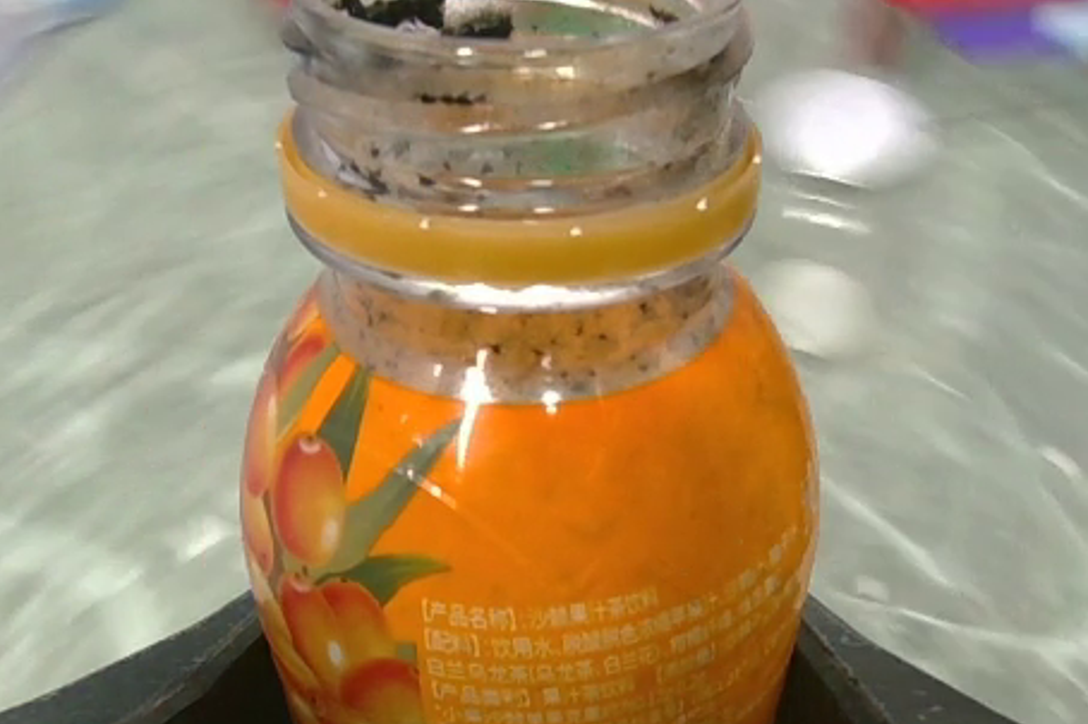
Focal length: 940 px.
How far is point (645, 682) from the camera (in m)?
0.085
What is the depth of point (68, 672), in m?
0.399
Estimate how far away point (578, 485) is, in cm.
7.6
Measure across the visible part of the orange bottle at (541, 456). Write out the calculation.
Actual span: about 5.5 cm
Opposite edges: (245, 456), (813, 456)
Span in pixels = 813 - 245 = 568 px
